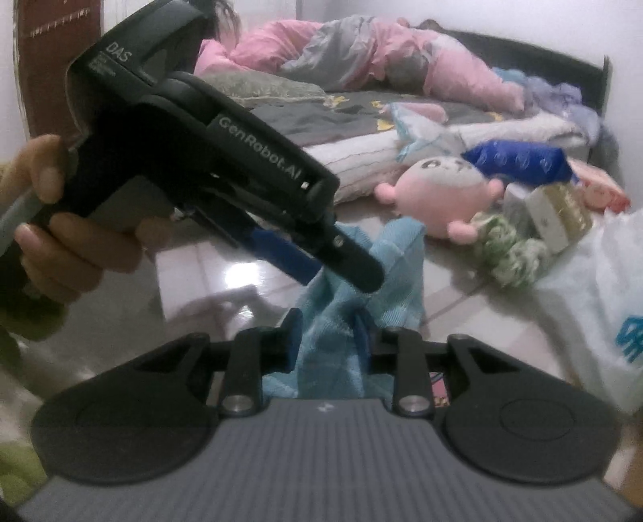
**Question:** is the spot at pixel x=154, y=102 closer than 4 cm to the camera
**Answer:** Nope.

